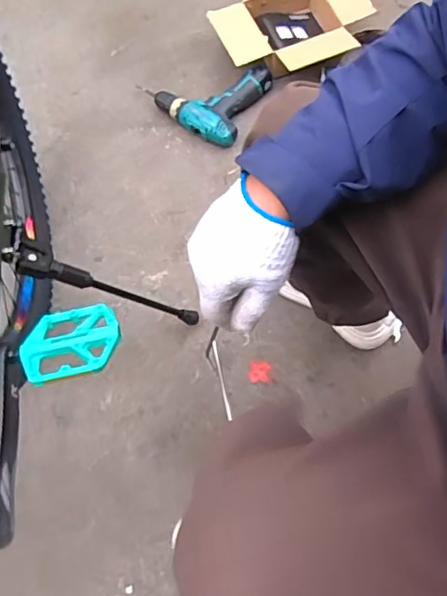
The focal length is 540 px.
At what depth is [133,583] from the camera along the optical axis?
0.861 meters

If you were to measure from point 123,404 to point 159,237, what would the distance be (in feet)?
0.996

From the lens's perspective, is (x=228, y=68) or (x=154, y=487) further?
(x=228, y=68)

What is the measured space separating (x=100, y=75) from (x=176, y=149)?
10.18 inches

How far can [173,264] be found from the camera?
1013mm

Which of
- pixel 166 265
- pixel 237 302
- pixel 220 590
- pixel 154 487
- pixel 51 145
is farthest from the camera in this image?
pixel 51 145

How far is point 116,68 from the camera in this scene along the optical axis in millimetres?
1155

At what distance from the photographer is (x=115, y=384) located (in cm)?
94.1

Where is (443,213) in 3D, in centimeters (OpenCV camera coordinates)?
(20.2, -7.7, 47.2)

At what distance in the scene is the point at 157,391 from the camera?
93.6 centimetres

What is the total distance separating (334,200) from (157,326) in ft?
1.912

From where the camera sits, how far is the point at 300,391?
916 mm

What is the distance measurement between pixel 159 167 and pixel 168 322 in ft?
1.039

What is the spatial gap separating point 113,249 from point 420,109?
28.85 inches

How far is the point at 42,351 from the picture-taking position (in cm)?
63.5

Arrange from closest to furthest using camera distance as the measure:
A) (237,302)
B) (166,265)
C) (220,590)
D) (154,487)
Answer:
(220,590) → (237,302) → (154,487) → (166,265)

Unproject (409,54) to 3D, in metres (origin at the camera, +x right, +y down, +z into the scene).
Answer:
(0.147, -0.194, 0.399)

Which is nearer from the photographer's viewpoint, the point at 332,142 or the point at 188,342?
the point at 332,142

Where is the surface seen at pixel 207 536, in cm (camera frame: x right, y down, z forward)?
(-0.8, 15.7, 38.5)

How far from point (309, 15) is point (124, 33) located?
405 mm

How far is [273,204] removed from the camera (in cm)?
42.3

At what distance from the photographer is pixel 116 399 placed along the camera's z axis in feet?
3.068
